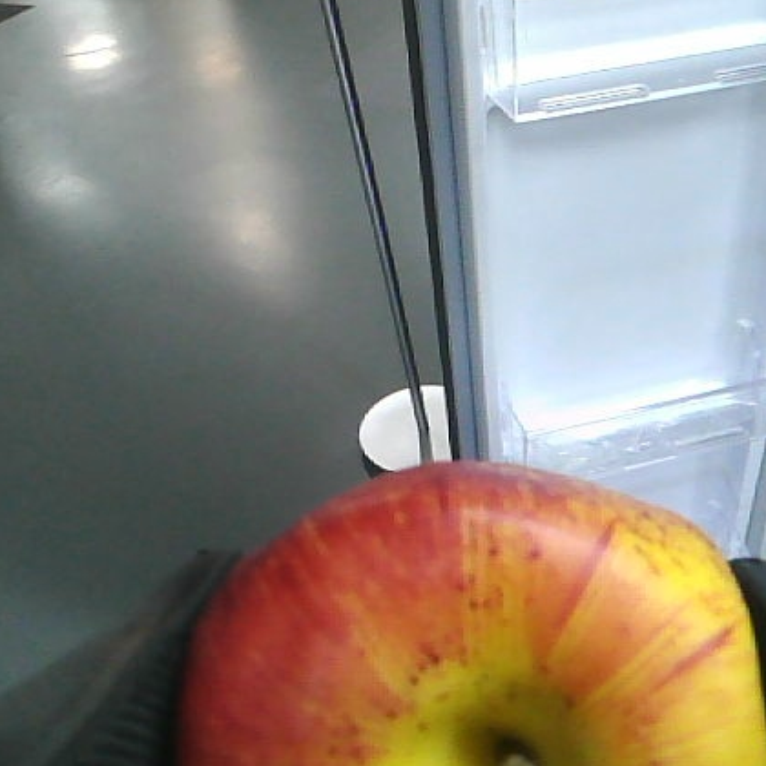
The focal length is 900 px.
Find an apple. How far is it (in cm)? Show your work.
Location: (486, 661)
Edge pixels: (188, 662), (755, 662)
Size in the image = 755 - 188 = 567 px
True size: about 5.9 cm
Depth = focal length * true size / size in the image = 900 * 5.9 / 567 = 9.4 cm
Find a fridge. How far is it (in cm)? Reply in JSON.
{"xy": [750, 230], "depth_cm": 84.4}
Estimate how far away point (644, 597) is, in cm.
9.3
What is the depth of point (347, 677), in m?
0.089
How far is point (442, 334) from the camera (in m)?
0.854
